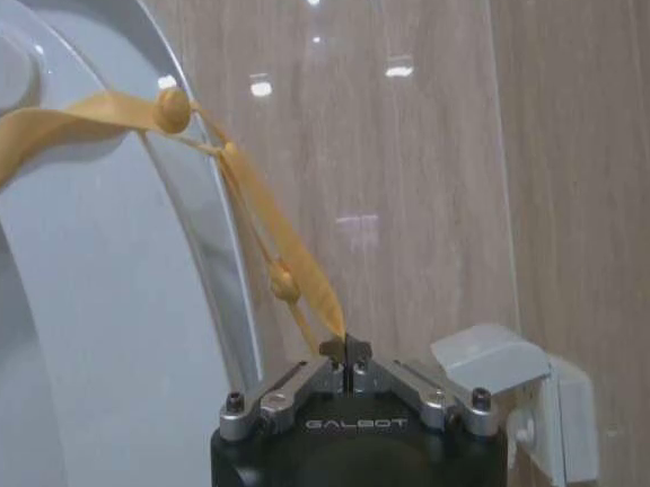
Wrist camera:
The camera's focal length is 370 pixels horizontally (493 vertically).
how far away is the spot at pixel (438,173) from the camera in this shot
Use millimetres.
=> 560mm
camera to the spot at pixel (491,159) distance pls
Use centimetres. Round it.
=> 55cm
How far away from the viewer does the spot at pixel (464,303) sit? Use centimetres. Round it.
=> 56cm
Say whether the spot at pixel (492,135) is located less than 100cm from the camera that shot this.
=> yes
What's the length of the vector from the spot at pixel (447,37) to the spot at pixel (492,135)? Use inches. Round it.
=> 5in
